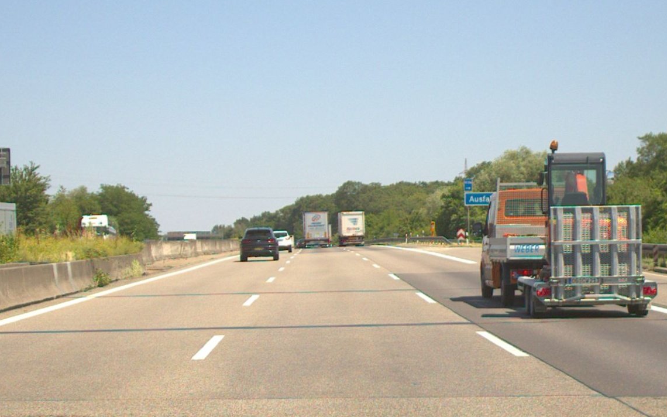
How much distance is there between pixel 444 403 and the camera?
17308 millimetres

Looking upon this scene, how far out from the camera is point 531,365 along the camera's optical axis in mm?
22002

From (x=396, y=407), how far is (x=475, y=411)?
0.74 m

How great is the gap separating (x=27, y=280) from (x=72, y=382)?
2151 centimetres

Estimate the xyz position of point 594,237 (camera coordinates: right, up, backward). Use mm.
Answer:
(4153, -458, -31809)

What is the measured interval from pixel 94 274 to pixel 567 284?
2186 cm

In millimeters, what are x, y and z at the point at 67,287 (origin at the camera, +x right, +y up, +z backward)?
(-6093, -1798, -45964)

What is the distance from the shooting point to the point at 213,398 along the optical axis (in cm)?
1808

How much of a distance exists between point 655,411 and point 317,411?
279cm

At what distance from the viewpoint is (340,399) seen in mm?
17751

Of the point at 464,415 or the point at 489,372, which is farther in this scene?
the point at 489,372

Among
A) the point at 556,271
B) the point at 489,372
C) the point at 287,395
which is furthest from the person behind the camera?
the point at 556,271

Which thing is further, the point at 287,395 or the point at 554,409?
the point at 287,395

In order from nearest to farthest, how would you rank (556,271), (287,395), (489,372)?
(287,395) → (489,372) → (556,271)

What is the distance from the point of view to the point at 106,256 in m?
56.0

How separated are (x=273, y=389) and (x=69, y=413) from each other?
2979 mm

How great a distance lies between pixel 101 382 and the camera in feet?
65.0

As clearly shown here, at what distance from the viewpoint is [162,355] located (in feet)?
80.9

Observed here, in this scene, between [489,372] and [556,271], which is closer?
[489,372]

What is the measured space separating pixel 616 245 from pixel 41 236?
28891 mm

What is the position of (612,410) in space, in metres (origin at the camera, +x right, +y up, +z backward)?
(2.33, -1.67, -16.70)

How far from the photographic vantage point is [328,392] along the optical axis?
61.4 feet

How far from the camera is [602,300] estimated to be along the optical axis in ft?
104
